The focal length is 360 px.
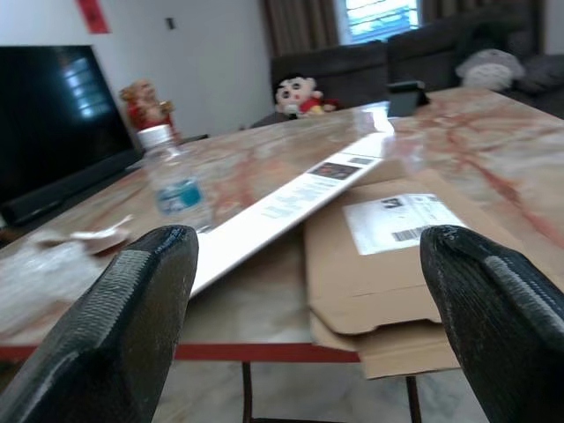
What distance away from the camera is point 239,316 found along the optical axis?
274 mm

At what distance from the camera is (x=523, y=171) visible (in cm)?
38.0

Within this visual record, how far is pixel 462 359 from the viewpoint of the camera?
0.08 m

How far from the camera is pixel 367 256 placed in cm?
28.0

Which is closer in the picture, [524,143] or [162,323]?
[162,323]

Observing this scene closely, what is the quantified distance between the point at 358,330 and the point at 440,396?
0.87 metres

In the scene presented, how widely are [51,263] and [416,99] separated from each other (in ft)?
2.30

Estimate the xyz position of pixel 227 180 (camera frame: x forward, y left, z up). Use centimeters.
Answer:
(61.8, 9.9, 5.3)

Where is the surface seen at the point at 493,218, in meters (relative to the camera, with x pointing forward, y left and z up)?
(0.312, -0.182, -0.006)

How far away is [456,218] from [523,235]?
50 millimetres

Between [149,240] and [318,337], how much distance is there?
16.7 cm

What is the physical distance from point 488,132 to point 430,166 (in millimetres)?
145

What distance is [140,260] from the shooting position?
71 mm

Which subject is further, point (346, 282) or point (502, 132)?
point (502, 132)

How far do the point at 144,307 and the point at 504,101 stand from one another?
761mm

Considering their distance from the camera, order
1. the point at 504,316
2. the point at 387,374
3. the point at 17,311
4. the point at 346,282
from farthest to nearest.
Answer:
the point at 17,311 → the point at 346,282 → the point at 387,374 → the point at 504,316

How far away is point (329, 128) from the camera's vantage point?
80.8cm

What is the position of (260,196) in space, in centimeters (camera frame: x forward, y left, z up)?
(50.1, 3.5, 2.1)

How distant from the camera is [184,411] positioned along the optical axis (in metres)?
1.05

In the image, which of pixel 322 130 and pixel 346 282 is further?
pixel 322 130

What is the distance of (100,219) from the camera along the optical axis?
0.59 meters

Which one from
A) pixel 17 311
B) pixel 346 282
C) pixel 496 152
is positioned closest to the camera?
pixel 346 282

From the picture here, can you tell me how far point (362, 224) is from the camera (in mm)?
326
